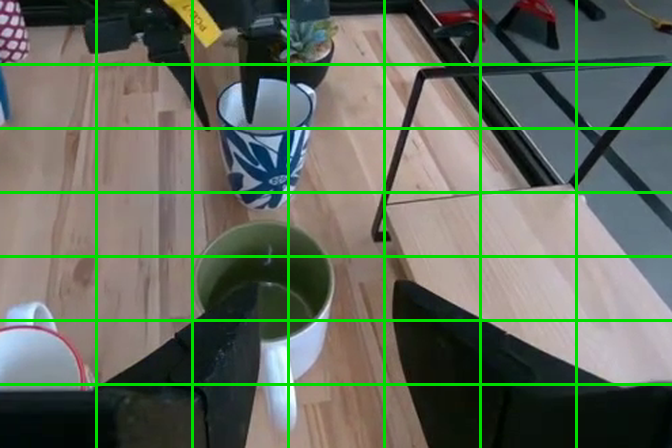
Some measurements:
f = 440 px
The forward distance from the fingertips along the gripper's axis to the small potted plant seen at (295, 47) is 17.3 inches.
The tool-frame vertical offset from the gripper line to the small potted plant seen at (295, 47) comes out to 2.7 inches up.
